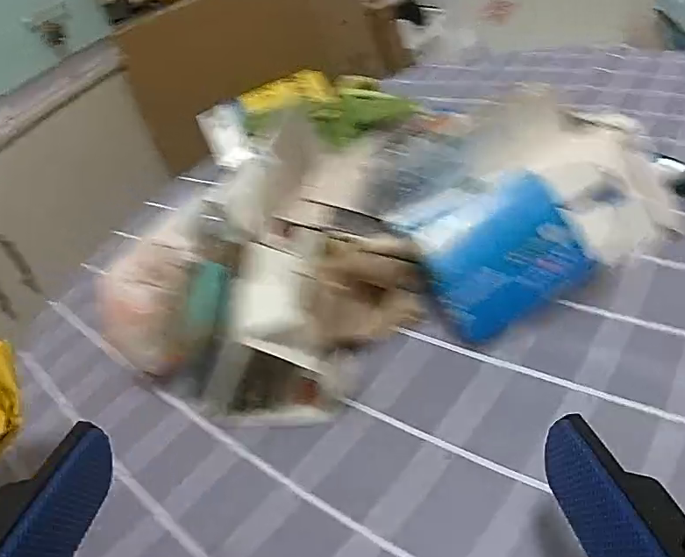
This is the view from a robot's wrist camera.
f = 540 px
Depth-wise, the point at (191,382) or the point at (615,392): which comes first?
The point at (615,392).
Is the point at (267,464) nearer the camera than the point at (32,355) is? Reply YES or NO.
YES.
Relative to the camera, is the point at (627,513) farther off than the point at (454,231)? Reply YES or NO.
NO.
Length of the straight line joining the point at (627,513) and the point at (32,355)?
Approximately 31.1 cm.
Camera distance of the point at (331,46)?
Approximately 94.3 cm.
